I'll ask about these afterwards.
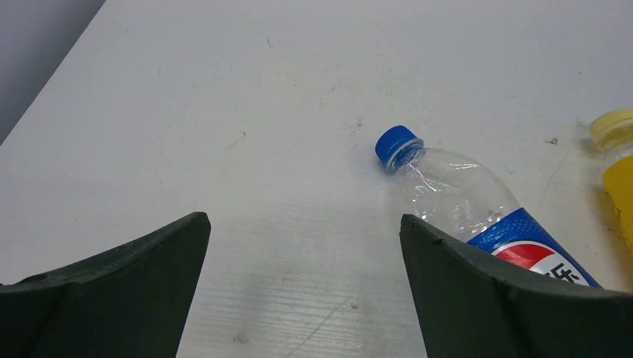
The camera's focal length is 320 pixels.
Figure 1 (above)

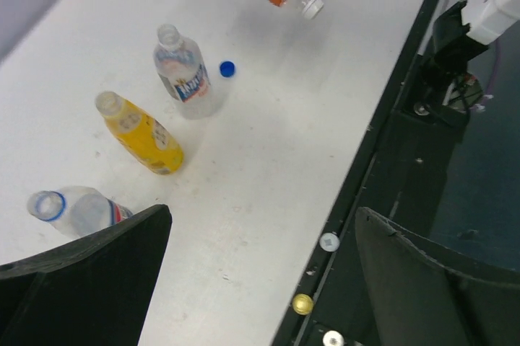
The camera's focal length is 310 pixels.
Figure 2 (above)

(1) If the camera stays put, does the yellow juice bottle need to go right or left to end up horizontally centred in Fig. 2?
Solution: right
